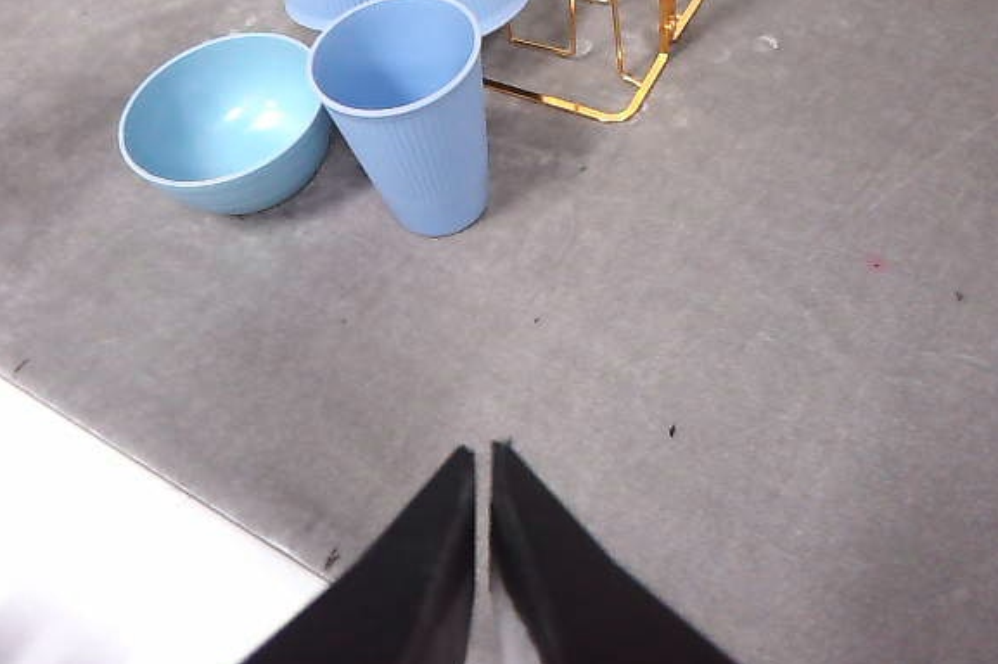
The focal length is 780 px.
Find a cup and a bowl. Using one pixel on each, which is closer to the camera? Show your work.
Cup: pixel (403, 113), depth ~ 33.6 cm
Bowl: pixel (223, 123), depth ~ 48.8 cm
Comparison: 33.6 < 48.8
Closer: cup
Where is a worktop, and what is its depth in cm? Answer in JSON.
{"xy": [777, 320], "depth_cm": 37.1}
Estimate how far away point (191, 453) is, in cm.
38.3
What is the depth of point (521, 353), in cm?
38.4
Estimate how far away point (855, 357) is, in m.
0.354
